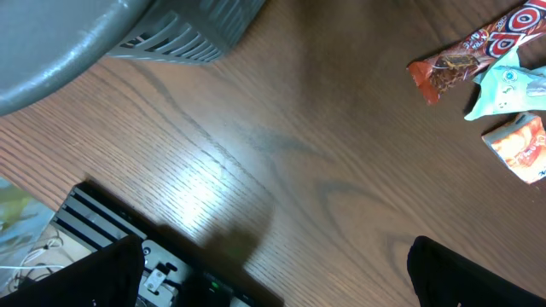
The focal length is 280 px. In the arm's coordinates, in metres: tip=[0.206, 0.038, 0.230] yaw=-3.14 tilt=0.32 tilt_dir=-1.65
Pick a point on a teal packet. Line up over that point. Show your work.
Teal packet: pixel (513, 84)
Going straight down, the gripper lands at: (269, 154)
Error right in the image ≈ 0.249 m
Error up in the image ≈ 0.081 m
Image right, in the arm's axes = (cos(yaw), sin(yaw)) = (cos(-3.14), sin(-3.14)) = (-1.000, -0.002)
Image up, in the arm's axes = (-sin(yaw), cos(yaw)) = (0.002, -1.000)
Move = error right × image right + error up × image up = 0.249 × (-1.000, -0.002) + 0.081 × (0.002, -1.000) = (-0.249, -0.081) m
New position = tip + move = (0.206, 0.038) + (-0.249, -0.081) = (-0.043, -0.043) m
Distance to move = √((-0.249)² + (-0.081)²) = 0.262 m
Already lined up (within 0.02 m)? 0.262 ≥ 0.02, so no
